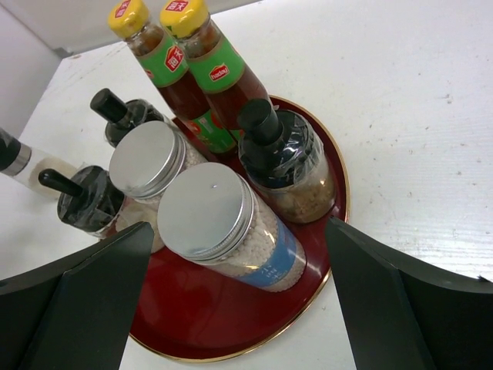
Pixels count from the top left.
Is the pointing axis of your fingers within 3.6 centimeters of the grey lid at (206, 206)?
yes
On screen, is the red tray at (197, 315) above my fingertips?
no
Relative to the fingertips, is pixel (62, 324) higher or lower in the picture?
lower
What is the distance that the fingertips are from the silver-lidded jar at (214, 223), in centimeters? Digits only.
1.9
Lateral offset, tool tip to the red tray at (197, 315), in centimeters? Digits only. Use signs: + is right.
-4.6
